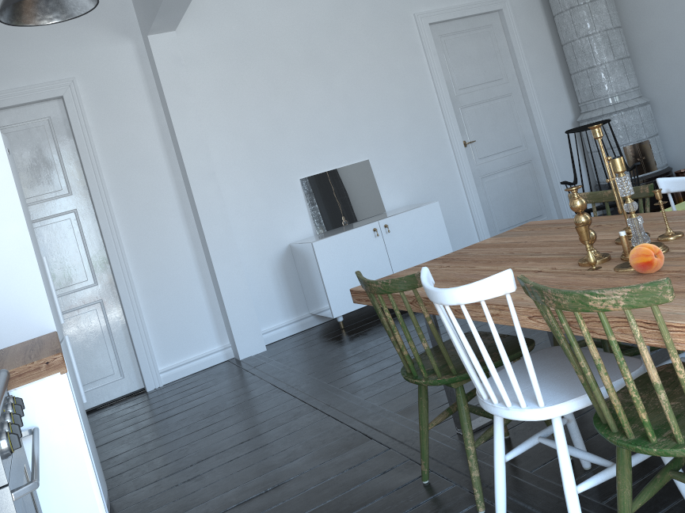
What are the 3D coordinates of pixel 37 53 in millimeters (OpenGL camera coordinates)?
(-2326, 1541, -5196)

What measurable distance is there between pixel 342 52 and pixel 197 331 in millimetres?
2739

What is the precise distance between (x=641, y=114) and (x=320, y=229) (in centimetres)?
339

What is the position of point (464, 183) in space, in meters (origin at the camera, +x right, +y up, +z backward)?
(1.17, 0.70, -6.66)

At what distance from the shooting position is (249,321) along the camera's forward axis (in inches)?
223

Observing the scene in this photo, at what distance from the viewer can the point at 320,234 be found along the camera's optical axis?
880cm

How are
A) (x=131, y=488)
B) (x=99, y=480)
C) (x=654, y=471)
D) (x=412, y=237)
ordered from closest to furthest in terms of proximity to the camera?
(x=654, y=471)
(x=99, y=480)
(x=131, y=488)
(x=412, y=237)

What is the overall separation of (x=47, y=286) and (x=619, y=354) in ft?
8.64

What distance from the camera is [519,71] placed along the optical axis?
22.9 ft

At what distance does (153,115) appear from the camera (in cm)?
554

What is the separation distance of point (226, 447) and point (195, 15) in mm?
3587

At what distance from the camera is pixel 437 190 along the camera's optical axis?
6.58 m

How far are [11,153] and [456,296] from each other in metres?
2.36

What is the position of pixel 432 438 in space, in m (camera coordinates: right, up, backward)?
(0.39, -0.77, -3.10)

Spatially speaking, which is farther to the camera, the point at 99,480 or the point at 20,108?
the point at 20,108

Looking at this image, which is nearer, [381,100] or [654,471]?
[654,471]

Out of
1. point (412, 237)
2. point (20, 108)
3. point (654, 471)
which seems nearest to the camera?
point (654, 471)

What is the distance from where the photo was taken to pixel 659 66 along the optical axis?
6706 millimetres

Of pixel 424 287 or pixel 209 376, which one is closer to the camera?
pixel 424 287

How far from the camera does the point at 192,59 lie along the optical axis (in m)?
5.66

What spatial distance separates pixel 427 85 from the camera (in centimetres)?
654

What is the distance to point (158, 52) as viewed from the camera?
17.6 ft

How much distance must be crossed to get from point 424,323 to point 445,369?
258 centimetres
